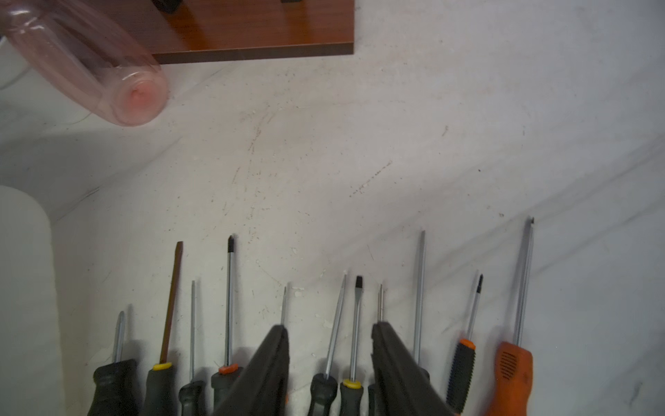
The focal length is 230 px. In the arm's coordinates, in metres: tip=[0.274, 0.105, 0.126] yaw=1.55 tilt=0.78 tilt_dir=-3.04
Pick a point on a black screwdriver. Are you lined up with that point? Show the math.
Black screwdriver: at (114, 400)
Going straight down, the gripper lands at: (344, 310)
Offset right in the picture ≈ -0.179 m
Offset up in the picture ≈ -0.064 m
Picture right, in the arm's axes = (cos(yaw), sin(yaw)) = (cos(1.55), sin(1.55)) = (0.021, 1.000)
Picture up, in the arm's axes = (-sin(yaw), cos(yaw)) = (-1.000, 0.021)
Move = offset right · picture right + offset up · picture up = -0.179 · (0.021, 1.000) + (-0.064) · (-1.000, 0.021) = (0.060, -0.180) m
New position = tip + move = (0.274, 0.105) + (0.060, -0.180) = (0.334, -0.075) m
Length of the move = √(0.060² + (-0.180)²) = 0.190 m
Lined up (within 0.02 m)? 0.190 ≥ 0.02, so no
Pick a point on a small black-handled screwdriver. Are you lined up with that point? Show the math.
Small black-handled screwdriver: at (352, 389)
Going straight down, the gripper lands at: (344, 310)
Offset right in the picture ≈ 0.006 m
Offset up in the picture ≈ -0.050 m
Picture right, in the arm's axes = (cos(yaw), sin(yaw)) = (cos(1.55), sin(1.55)) = (0.021, 1.000)
Picture up, in the arm's axes = (-sin(yaw), cos(yaw)) = (-1.000, 0.021)
Move = offset right · picture right + offset up · picture up = 0.006 · (0.021, 1.000) + (-0.050) · (-1.000, 0.021) = (0.050, 0.005) m
New position = tip + move = (0.274, 0.105) + (0.050, 0.005) = (0.324, 0.110) m
Length of the move = √(0.050² + 0.005²) = 0.050 m
Lined up (within 0.02 m)? 0.050 ≥ 0.02, so no
